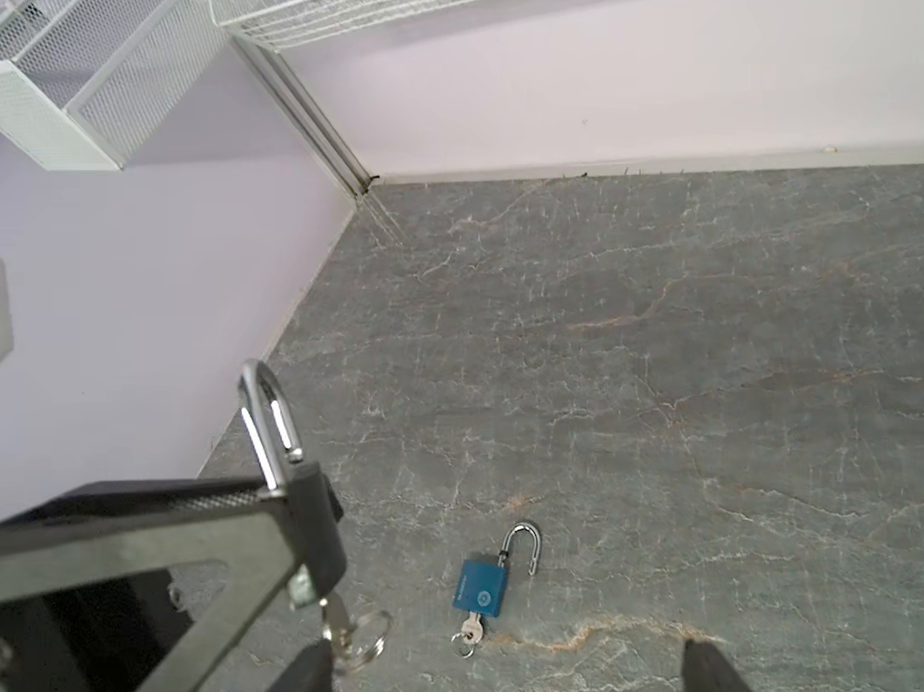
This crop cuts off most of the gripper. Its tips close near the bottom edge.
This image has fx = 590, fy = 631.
[request] Along the approach axis, how far is the small blue padlock at (483, 582) ahead of the jaws in mm?
[reply] 271 mm
[request] On which side, left or right, of the fingers is the small blue padlock at (483, 582)?
[reply] left
